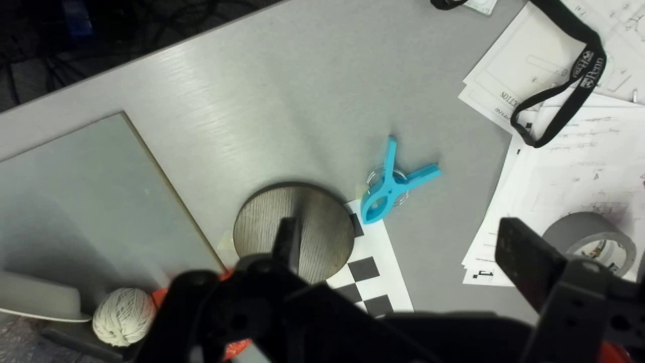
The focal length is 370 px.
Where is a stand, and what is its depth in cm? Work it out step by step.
Location: (325, 232)
Edge pixels: (241, 208), (353, 248)
Apparent size = sqrt((353 - 241)^2 + (248 - 208)^2) = 119 px
Real size ≈ 16.3 cm
Depth = focal length * real size / apparent size = 370 * 16.3 / 119 = 50.7 cm
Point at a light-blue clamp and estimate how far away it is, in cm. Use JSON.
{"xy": [389, 188], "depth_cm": 46.7}
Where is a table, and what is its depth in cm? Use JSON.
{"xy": [373, 85], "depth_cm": 43.0}
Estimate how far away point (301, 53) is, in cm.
41.2
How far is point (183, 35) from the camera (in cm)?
113.6
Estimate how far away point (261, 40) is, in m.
0.405
